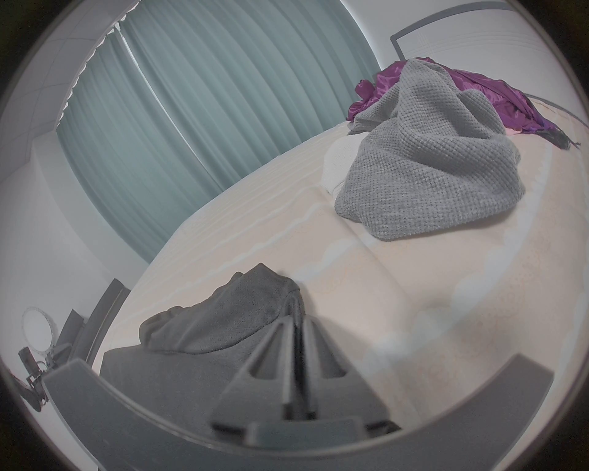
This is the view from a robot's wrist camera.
Query: Find the distance between the spot at (221, 158) and the camera. [mm] Return JSON.
Result: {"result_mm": 1152}
Query: Need depth of the spot at (420, 173) from the camera. [mm] Return JSON.
Result: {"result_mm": 87}
Query: is the spot at (280, 142) behind the spot at (397, 171) depth-wise
Return JSON.
Result: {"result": true}
